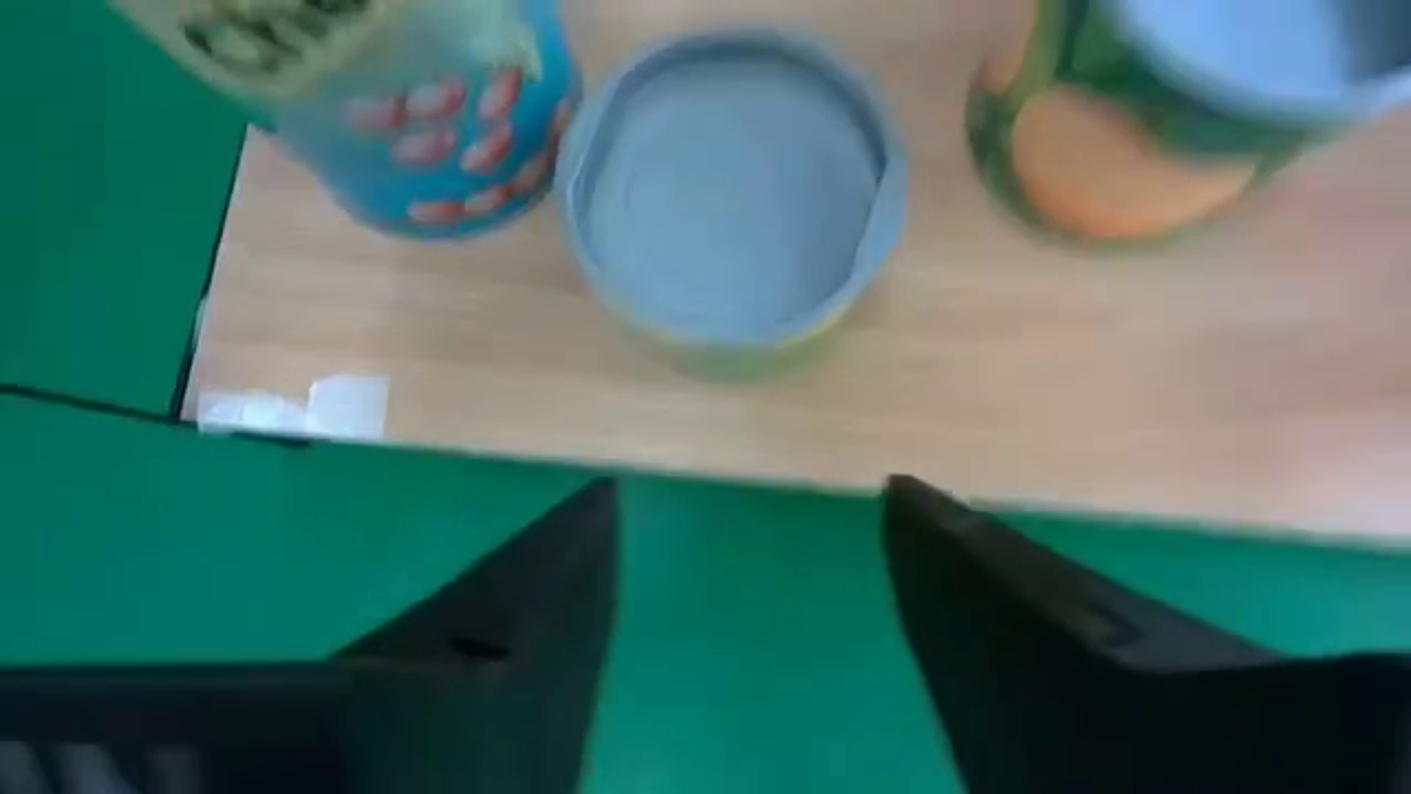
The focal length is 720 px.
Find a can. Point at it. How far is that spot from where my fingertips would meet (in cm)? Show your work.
Where the fingertips would meet: at (770, 514), depth ≈ 10.9 cm
Can: at (733, 177), depth ≈ 14.3 cm
Forward = object depth - fingertip depth = 14.3 - 10.9 = 3.4 cm
Right of the fingertips ≈ -0.4 cm
Down from the fingertips ≈ -6.1 cm
Total distance = √(forward² + right² + down²) = √(3.4² + (-0.4)² + (-6.1)²) = 7.0 cm
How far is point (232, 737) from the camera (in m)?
0.036
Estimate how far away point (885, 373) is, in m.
0.160
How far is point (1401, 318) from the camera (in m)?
0.161
